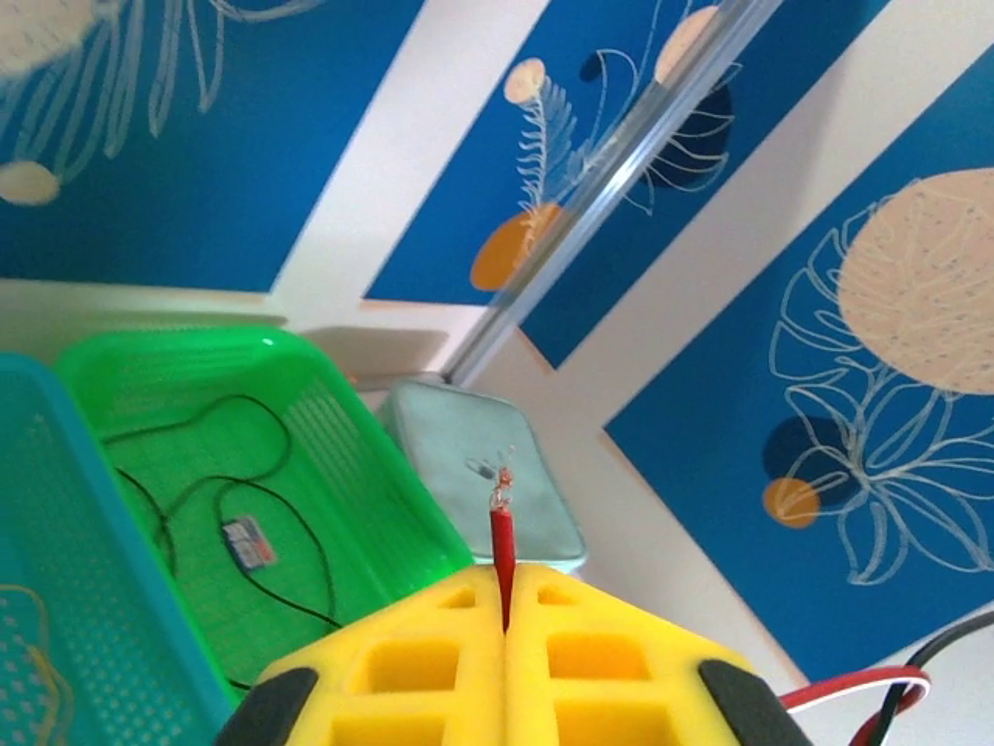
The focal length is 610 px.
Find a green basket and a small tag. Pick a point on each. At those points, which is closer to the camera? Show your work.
Green basket: pixel (188, 404), depth ≈ 61.8 cm
Small tag: pixel (250, 547), depth ≈ 56.0 cm
Compare the depths: 56.0 < 61.8
Answer: small tag
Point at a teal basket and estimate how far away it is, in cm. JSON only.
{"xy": [104, 667], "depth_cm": 40.4}
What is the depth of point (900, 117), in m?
0.655
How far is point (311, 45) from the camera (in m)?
0.465
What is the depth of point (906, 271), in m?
0.658
